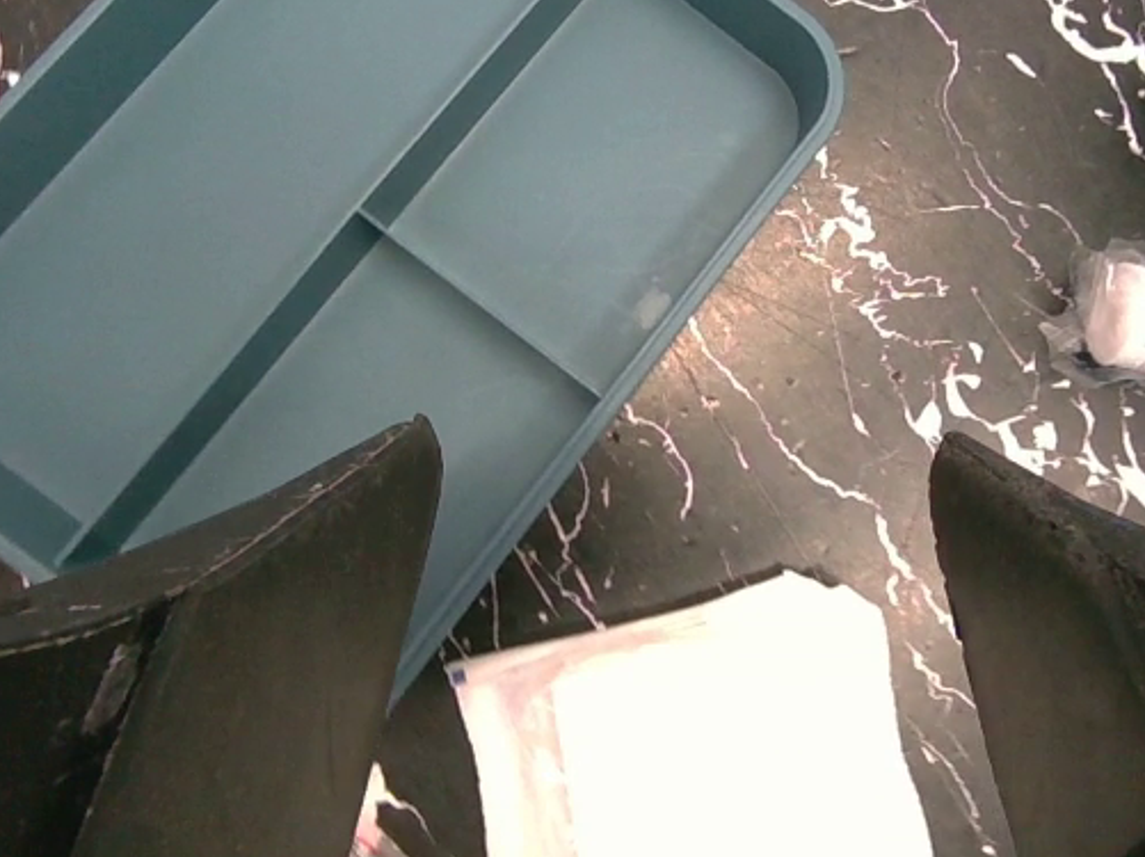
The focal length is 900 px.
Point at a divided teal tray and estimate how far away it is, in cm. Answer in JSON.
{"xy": [423, 126], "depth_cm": 21.5}
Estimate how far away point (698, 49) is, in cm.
24.8
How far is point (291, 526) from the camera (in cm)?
10.0
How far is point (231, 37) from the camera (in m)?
0.235
